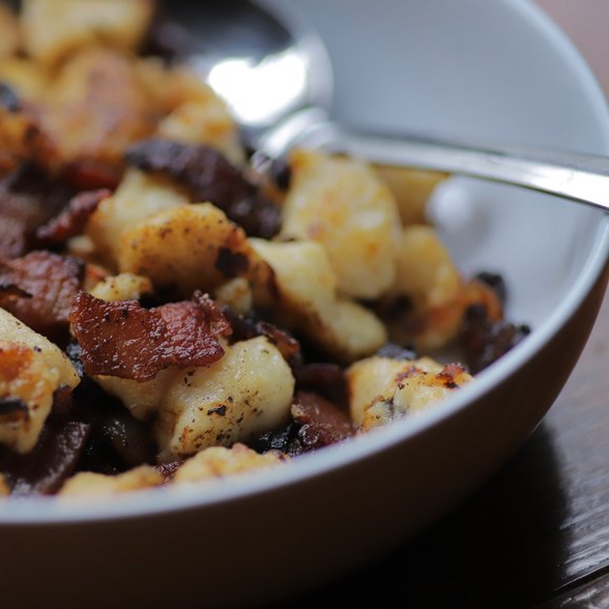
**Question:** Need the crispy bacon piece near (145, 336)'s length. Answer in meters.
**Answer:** 0.026m

